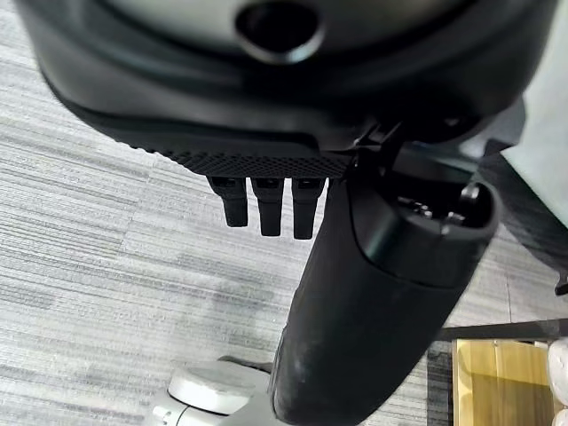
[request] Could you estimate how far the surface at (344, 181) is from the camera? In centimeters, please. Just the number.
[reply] 6.9
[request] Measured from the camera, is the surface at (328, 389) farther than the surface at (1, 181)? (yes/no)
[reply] no
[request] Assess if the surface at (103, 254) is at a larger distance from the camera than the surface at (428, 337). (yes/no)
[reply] yes
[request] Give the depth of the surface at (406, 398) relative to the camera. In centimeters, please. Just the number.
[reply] 54.5
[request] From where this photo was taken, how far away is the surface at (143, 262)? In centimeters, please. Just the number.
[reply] 53.1
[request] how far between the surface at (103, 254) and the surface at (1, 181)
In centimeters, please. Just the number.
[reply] 25.3
